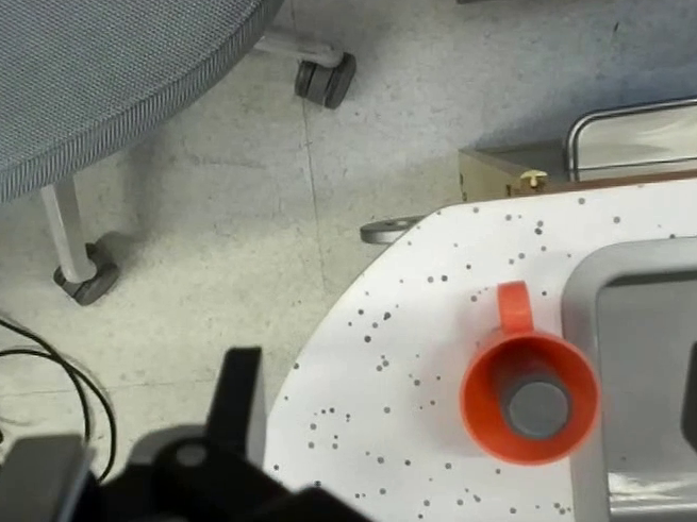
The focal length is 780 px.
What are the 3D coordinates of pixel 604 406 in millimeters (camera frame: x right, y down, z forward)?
(139, 79, 421)

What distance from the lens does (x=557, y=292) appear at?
351 mm

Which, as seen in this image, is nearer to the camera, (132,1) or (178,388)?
(132,1)

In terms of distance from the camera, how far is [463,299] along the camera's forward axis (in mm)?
357

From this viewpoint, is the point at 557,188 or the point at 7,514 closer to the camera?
the point at 7,514

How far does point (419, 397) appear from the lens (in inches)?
14.35

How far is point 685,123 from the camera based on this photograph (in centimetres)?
45.7

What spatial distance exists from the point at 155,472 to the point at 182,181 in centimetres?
84.7

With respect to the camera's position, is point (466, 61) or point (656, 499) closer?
point (656, 499)

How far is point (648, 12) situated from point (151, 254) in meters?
0.626

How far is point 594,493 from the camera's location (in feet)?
1.183

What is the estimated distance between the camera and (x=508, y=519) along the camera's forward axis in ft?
1.207

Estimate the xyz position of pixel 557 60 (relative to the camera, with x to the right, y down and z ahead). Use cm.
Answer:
(22.9, -22.0, 86.4)

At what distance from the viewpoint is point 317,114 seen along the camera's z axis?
90.1cm

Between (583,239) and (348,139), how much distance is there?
57.8 cm

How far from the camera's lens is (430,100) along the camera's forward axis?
88.4cm

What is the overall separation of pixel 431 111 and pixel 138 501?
811 mm

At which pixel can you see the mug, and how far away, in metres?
[483,411], 0.323 metres

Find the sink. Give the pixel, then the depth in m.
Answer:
(671, 359), 0.414 m
